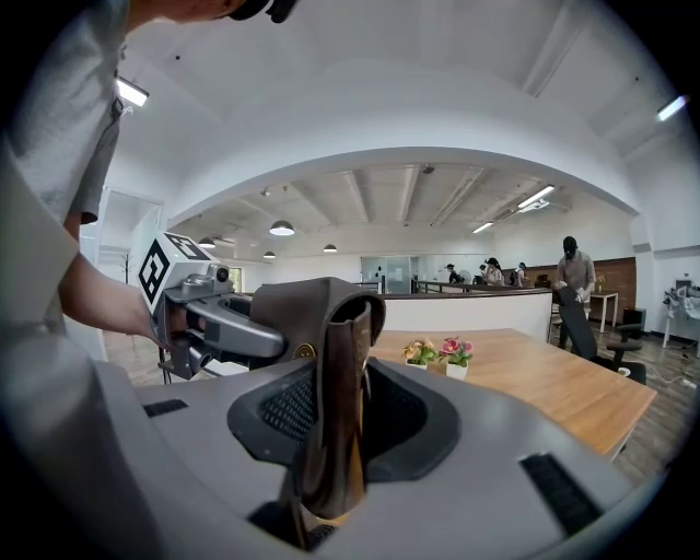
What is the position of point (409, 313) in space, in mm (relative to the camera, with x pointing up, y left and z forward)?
(-248, -403, 1084)

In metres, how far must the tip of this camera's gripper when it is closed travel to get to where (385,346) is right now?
0.810

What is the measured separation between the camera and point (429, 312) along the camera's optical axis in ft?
3.458

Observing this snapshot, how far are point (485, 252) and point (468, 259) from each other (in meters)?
0.740

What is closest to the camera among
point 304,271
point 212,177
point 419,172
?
point 212,177

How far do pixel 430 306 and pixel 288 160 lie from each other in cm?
178.1

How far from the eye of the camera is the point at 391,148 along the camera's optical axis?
1.164m

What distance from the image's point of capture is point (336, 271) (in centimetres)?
602.1

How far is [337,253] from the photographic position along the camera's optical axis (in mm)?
6000

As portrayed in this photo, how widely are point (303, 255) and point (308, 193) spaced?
102.10 inches

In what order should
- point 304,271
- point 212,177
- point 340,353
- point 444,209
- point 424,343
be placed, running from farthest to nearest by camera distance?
point 304,271
point 444,209
point 212,177
point 424,343
point 340,353

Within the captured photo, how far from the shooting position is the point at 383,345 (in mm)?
846

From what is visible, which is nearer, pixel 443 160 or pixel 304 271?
pixel 443 160

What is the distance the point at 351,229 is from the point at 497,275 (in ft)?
15.226

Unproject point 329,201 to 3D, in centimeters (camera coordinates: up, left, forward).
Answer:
(237.1, 65.9, 490.0)

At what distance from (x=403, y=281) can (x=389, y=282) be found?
456 millimetres

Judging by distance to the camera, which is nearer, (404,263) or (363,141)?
(363,141)

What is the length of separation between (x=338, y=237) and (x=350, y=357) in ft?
20.013

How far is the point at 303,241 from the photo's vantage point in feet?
20.400

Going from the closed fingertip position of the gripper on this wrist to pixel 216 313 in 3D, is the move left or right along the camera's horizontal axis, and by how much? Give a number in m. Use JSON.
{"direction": "left", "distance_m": 0.114}

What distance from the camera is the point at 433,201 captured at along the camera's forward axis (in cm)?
464.6

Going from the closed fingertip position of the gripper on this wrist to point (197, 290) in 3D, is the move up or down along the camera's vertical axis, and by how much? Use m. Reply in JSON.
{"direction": "up", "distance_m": 0.039}

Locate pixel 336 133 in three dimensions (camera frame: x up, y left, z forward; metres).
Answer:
(1.319, 0.133, 1.237)

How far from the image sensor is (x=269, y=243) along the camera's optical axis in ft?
21.018

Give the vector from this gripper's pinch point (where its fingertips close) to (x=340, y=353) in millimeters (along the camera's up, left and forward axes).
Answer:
(11, -1, -20)

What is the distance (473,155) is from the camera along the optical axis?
1080 mm
